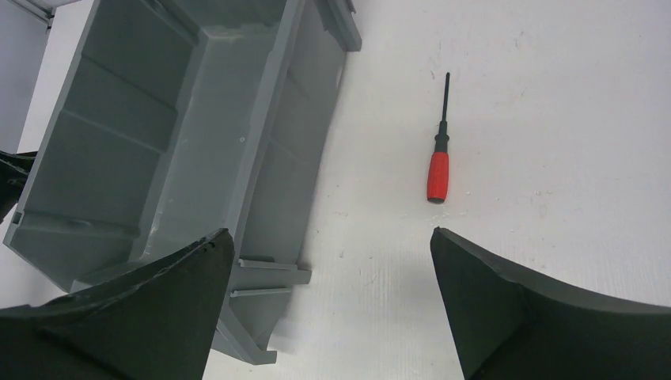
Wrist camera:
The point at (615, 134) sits 13.7 inches from the camera.
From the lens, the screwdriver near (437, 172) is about 14.9 inches away.
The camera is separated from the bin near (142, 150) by 19.3 inches.
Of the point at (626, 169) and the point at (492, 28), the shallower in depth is the point at (626, 169).
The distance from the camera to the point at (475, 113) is 15.7 inches.
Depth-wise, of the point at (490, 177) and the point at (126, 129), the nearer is the point at (490, 177).
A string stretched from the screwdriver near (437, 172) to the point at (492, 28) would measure 7.9 inches.
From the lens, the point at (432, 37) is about 17.3 inches away.
